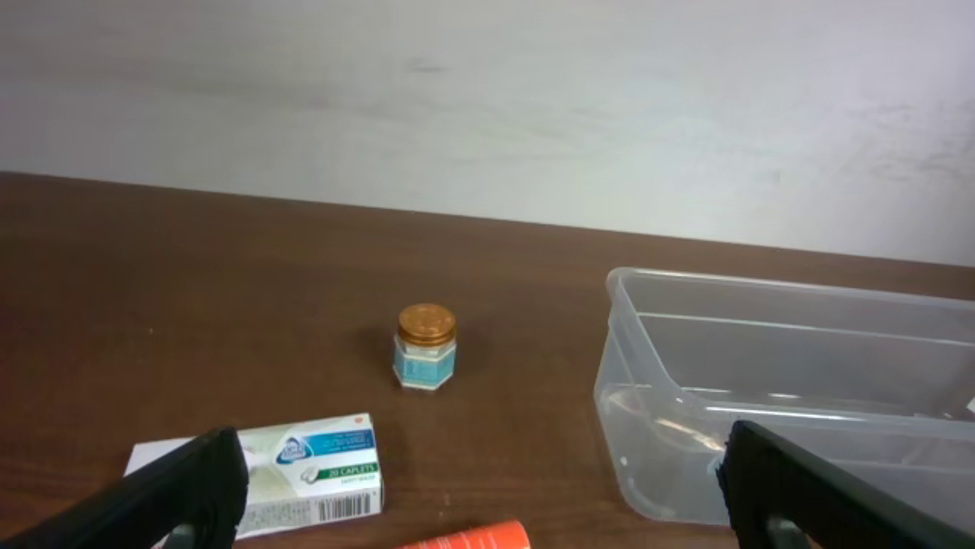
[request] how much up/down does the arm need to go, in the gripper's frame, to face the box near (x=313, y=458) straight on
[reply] down 12.9 centimetres
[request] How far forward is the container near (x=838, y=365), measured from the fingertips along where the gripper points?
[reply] 23.5 centimetres
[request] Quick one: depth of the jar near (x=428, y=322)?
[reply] 33.8 centimetres
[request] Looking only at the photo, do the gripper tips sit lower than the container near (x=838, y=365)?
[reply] yes
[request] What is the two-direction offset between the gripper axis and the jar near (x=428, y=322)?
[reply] left 4.1 centimetres, down 10.5 centimetres
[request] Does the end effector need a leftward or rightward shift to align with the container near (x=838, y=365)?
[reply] right
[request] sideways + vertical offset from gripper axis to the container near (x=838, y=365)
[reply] right 26.6 centimetres, down 15.3 centimetres
